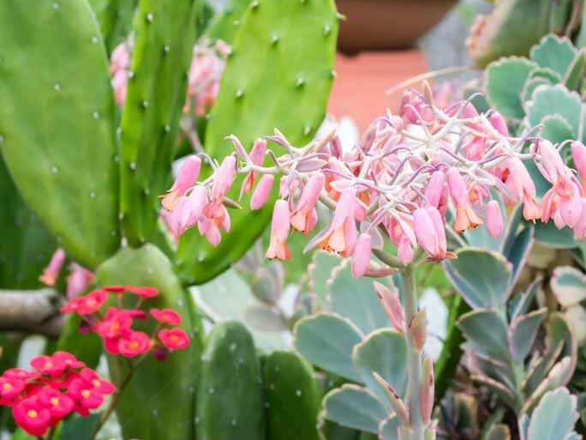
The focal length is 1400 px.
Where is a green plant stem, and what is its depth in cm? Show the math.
Position in the image: (411, 354)
Opposite edges: (408, 265), (416, 438)
Span in pixels = sqrt((416 - 408)^2 + (438 - 265)^2) = 173 px
Physical span ≈ 8.7 cm
Distance = focal length * physical span / span in pixels = 1400 * 8.7 / 173 = 70.4 cm
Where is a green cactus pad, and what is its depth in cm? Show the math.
Position in the image: (230, 387)
Opposite edges: (230, 322), (230, 438)
Span in pixels = 438 - 322 = 116 px
Physical span ≈ 7.4 cm
Distance = focal length * physical span / span in pixels = 1400 * 7.4 / 116 = 89.3 cm
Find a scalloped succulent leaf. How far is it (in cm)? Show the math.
Position in the image: (382, 362)
Opposite edges: (379, 329), (389, 409)
Span in pixels = sqrt((389 - 379)^2 + (409 - 329)^2) = 81 px
Physical span ≈ 4.6 cm
Distance = focal length * physical span / span in pixels = 1400 * 4.6 / 81 = 79.5 cm
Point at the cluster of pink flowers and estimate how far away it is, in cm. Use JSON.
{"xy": [391, 184], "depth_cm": 67.5}
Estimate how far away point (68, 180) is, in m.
0.916
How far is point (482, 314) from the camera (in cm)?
84.8
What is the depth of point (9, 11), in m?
0.904
